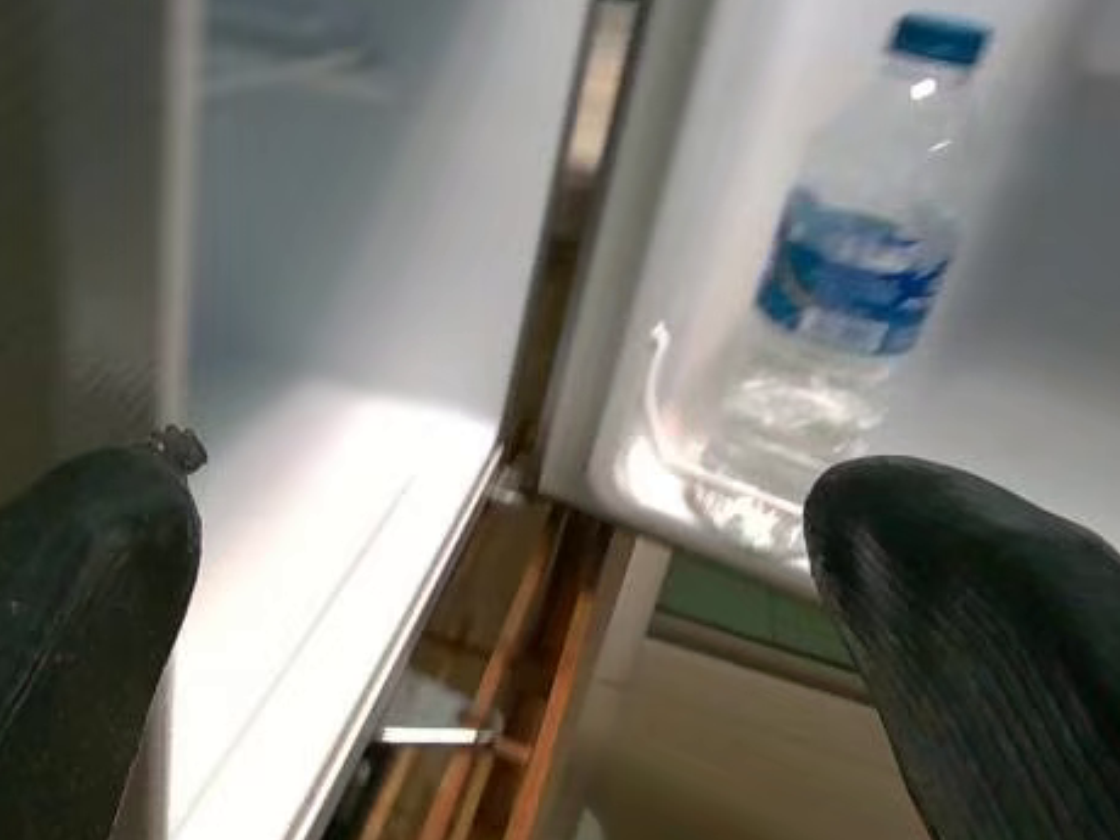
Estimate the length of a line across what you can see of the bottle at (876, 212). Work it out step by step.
Physical size ≈ 23.5 cm
Opposite edges: (731, 537), (962, 22)
Size in pixels = sqrt((962 - 731)^2 + (537 - 22)^2) = 564 px
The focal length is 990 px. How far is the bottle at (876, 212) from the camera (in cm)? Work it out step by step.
Distance from the camera = focal length * physical size / size in pixels = 990 * 23.5 / 564 = 41.2 cm
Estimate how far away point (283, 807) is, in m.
0.327
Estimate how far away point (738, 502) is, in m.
0.467
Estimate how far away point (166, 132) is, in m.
0.110
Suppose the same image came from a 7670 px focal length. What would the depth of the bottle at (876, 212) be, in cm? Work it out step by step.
Distance from the camera = focal length * physical size / size in pixels = 7670 * 23.5 / 564 = 319.6 cm
